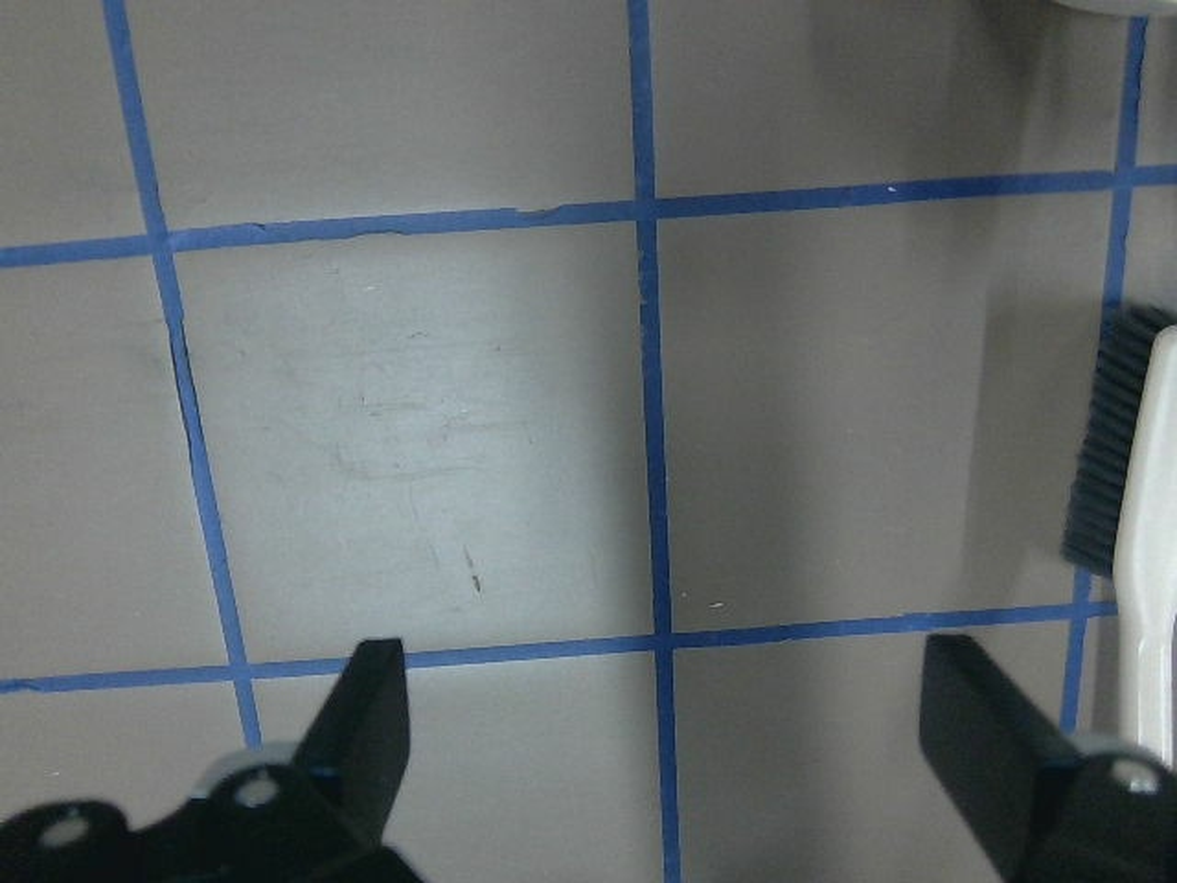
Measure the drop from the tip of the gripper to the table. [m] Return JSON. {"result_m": 0.295}
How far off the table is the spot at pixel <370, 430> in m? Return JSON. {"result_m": 0.000}
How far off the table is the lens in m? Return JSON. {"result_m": 0.438}
